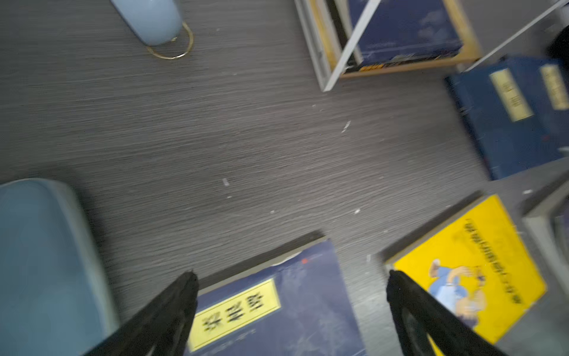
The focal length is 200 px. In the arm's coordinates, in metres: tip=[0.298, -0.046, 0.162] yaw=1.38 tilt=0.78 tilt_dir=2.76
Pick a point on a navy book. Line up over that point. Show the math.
Navy book: pixel (283, 310)
Where the gripper would land: (266, 255)
Offset right in the picture ~ 0.018 m
Offset up in the picture ~ -0.052 m
Picture right, in the arm's axes = (cos(yaw), sin(yaw)) = (cos(1.38), sin(1.38)) = (0.190, 0.982)
Picture up, in the arm's axes = (-sin(yaw), cos(yaw)) = (-0.982, 0.190)
Move = offset right * picture right + offset up * picture up = 0.018 * (0.190, 0.982) + (-0.052) * (-0.982, 0.190) = (0.054, 0.008) m
New position = tip + move = (0.298, -0.046) + (0.054, 0.008) = (0.352, -0.038) m
Length of the move = sqrt(0.054**2 + 0.008**2) = 0.055 m
Lined up before the move (within 0.02 m)? 0.055 >= 0.02, so no
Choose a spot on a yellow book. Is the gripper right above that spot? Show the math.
Yellow book: pixel (471, 263)
Where the gripper would land: (266, 255)
Offset right in the picture ~ 0.277 m
Offset up in the picture ~ -0.016 m
Picture right, in the arm's axes = (cos(yaw), sin(yaw)) = (cos(1.38), sin(1.38)) = (0.190, 0.982)
Picture up, in the arm's axes = (-sin(yaw), cos(yaw)) = (-0.982, 0.190)
Move = offset right * picture right + offset up * picture up = 0.277 * (0.190, 0.982) + (-0.016) * (-0.982, 0.190) = (0.068, 0.269) m
New position = tip + move = (0.298, -0.046) + (0.068, 0.269) = (0.366, 0.223) m
Length of the move = sqrt(0.068**2 + 0.269**2) = 0.277 m
Lined up (within 0.02 m)? 0.277 >= 0.02, so no
